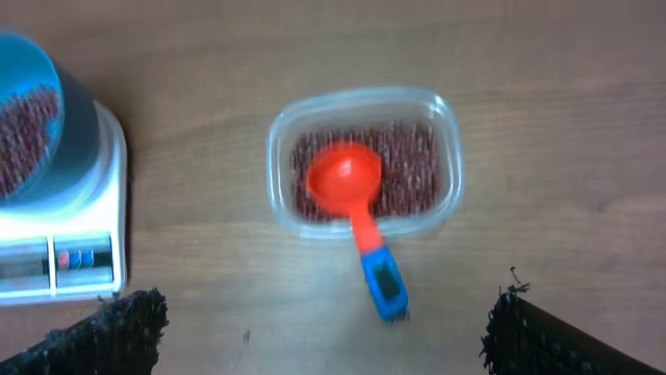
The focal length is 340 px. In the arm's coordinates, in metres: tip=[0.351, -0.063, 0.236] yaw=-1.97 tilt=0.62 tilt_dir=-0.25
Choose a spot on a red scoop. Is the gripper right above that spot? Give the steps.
Red scoop: at (343, 180)
Going straight down, the gripper lands at: (358, 265)
Error right in the picture ≈ -0.011 m
Error up in the picture ≈ 0.077 m
Picture right, in the arm's axes = (cos(yaw), sin(yaw)) = (cos(-1.97), sin(-1.97)) = (-0.389, -0.921)
Picture up, in the arm's axes = (-sin(yaw), cos(yaw)) = (0.921, -0.389)
Move = error right × picture right + error up × picture up = -0.011 × (-0.389, -0.921) + 0.077 × (0.921, -0.389) = (0.075, -0.020) m
New position = tip + move = (0.351, -0.063) + (0.075, -0.020) = (0.426, -0.083) m
Distance to move = √(0.075² + (-0.020)²) = 0.078 m
Lined up (within 0.02 m)? 0.078 ≥ 0.02, so no
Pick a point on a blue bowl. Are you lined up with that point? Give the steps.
Blue bowl: at (28, 69)
Going straight down, the gripper lands at: (358, 265)
Error right in the picture ≈ -0.333 m
Error up in the picture ≈ 0.196 m
Picture right, in the arm's axes = (cos(yaw), sin(yaw)) = (cos(-1.97), sin(-1.97)) = (-0.389, -0.921)
Picture up, in the arm's axes = (-sin(yaw), cos(yaw)) = (0.921, -0.389)
Move = error right × picture right + error up × picture up = -0.333 × (-0.389, -0.921) + 0.196 × (0.921, -0.389) = (0.310, 0.230) m
New position = tip + move = (0.351, -0.063) + (0.310, 0.230) = (0.661, 0.167) m
Distance to move = √(0.310² + 0.230²) = 0.386 m
Lined up (within 0.02 m)? 0.386 ≥ 0.02, so no
